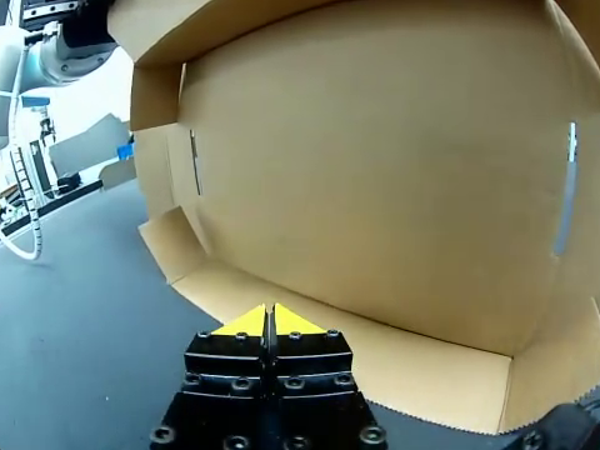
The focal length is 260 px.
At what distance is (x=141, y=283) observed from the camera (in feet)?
0.522

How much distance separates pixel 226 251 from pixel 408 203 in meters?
0.118

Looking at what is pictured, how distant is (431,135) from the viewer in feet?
0.252

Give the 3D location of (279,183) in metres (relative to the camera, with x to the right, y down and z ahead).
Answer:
(-0.009, -0.019, 0.120)

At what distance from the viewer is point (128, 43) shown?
9.9 cm

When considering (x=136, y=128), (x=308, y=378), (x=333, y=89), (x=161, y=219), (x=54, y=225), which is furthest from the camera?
(x=54, y=225)

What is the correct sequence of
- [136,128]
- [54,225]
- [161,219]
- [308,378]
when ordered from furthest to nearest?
[54,225]
[161,219]
[136,128]
[308,378]

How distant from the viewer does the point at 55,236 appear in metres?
0.280

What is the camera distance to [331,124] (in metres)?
0.096

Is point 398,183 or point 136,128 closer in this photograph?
point 398,183

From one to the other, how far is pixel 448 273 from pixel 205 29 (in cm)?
14.3

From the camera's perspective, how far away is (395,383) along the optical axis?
0.078m

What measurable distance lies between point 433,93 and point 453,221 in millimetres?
44

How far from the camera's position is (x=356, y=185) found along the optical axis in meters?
0.099

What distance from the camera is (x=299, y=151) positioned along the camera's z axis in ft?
0.356

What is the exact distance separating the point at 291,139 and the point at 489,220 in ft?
0.278

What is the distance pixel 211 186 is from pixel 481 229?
0.142m

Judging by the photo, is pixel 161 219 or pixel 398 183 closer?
pixel 398 183

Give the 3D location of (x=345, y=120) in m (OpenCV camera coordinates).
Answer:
(0.018, -0.039, 0.093)

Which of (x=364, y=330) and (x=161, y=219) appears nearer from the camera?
(x=364, y=330)

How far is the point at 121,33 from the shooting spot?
99 mm

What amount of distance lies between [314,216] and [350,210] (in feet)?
0.059

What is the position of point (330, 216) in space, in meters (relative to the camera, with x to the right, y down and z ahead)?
(0.013, -0.003, 0.111)
